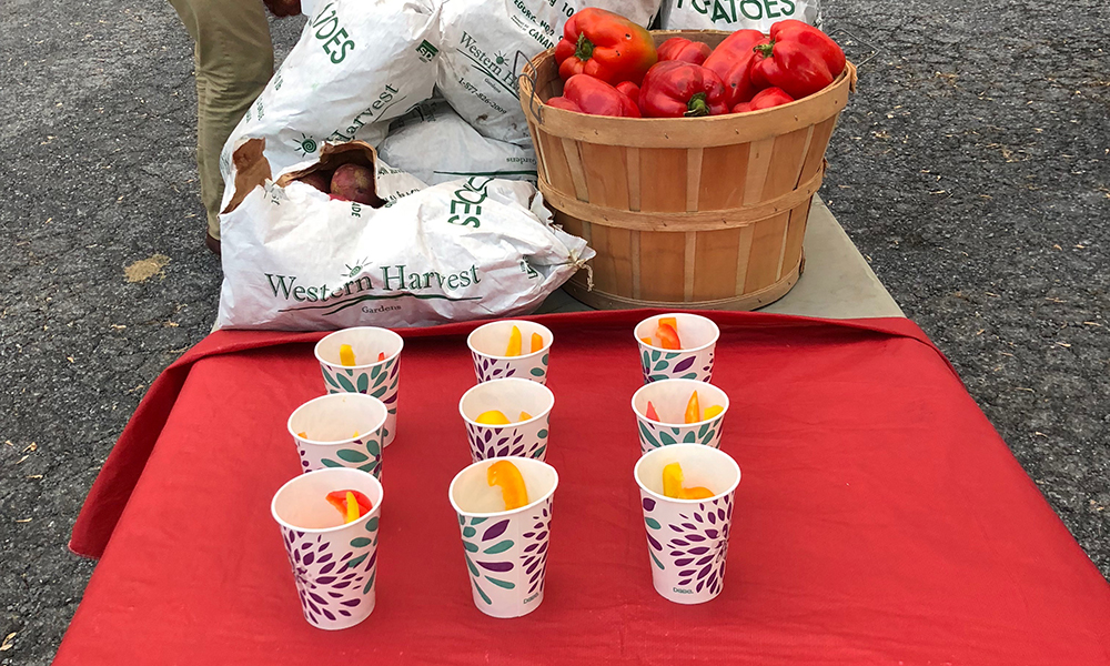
- how far away is the wooden bushel basket @ column 684, row 191 from the patterned paper cup @ column 688, row 522
[A] 0.48m
[B] 0.85m
[C] 0.27m
[D] 1.49m
- [A] 0.48m
- How much farther off is the wooden bushel basket @ column 684, row 191 than the patterned paper cup @ column 688, row 522?
[A] 0.39m
[B] 0.67m
[C] 0.23m
- [A] 0.39m
- how much further is the red bell pepper @ column 604, row 48 than the white paper cup @ column 330, row 546 from the cam
[A] 0.82m
[B] 0.52m
[C] 2.09m
[D] 1.31m
- [B] 0.52m
- Can you estimate how far the point at column 373, row 299 is from the red bell pepper @ column 604, row 48?
[A] 0.63m
[B] 1.05m
[C] 0.38m
- [C] 0.38m
- Identify whichever of the point at column 373, row 299 and the point at column 240, row 78 lies farther from the camera.
[A] the point at column 373, row 299
[B] the point at column 240, row 78
- [B] the point at column 240, row 78
- For the point at column 50, row 553 and the point at column 482, row 236, how much farther from the camera is the first?
[A] 0.23m
[B] 0.08m
[C] 0.14m
[D] 0.05m
- [A] 0.23m
- How long would a straight line from the point at column 50, row 553 to the white paper cup @ column 330, row 546 be?
[A] 0.80m
[B] 0.27m
[C] 0.56m
[D] 0.39m
- [A] 0.80m
